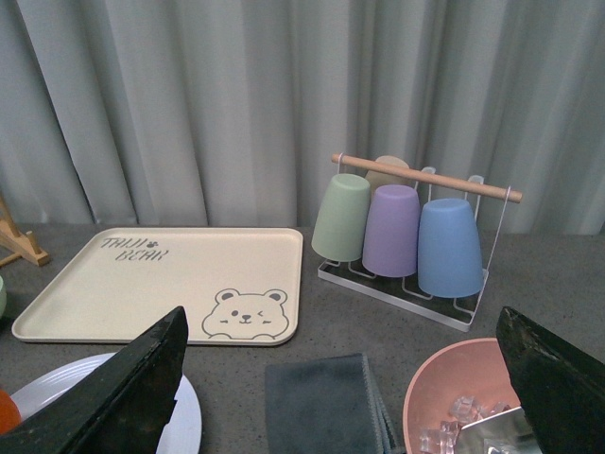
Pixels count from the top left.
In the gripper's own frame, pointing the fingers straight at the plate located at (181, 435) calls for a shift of 0.122 metres to the left and 0.270 metres down.
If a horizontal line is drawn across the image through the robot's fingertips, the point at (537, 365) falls below it.
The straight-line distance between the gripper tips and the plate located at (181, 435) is 0.324 metres.
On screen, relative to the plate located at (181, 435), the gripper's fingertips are higher.
